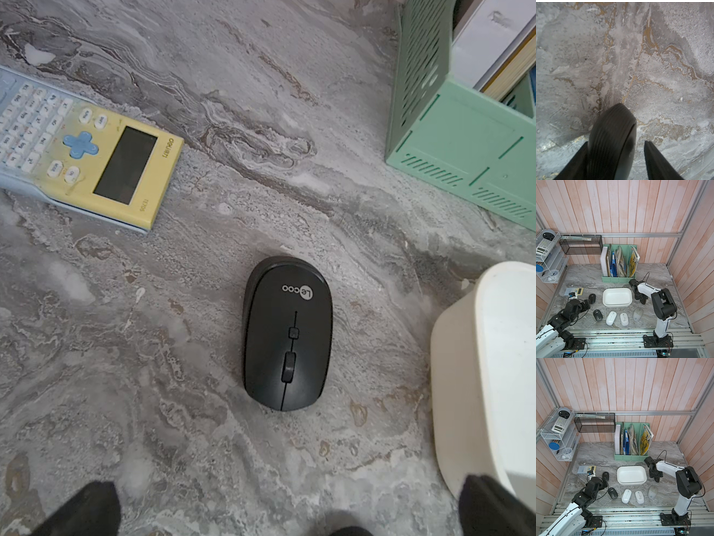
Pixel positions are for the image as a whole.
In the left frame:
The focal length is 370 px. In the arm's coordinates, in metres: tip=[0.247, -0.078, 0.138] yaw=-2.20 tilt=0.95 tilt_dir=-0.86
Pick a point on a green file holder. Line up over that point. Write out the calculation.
Green file holder: pixel (511, 166)
Spot straight below the gripper: (219, 480)
Gap right in the picture ≈ 0.225 m
Gap up in the picture ≈ 0.224 m
Picture right, in the arm's axes = (cos(yaw), sin(yaw)) = (cos(-2.20), sin(-2.20)) = (-0.589, -0.808)
Picture up, in the arm's axes = (-sin(yaw), cos(yaw)) = (0.808, -0.589)
Move = gap right × picture right + gap up × picture up = 0.225 × (-0.589, -0.808) + 0.224 × (0.808, -0.589) = (0.048, -0.314) m
New position = tip + move = (0.247, -0.078) + (0.048, -0.314) = (0.295, -0.392) m
Distance to move = √(0.048² + (-0.314)²) = 0.318 m
Lined up before moving (within 0.02 m)? 0.318 ≥ 0.02, so no
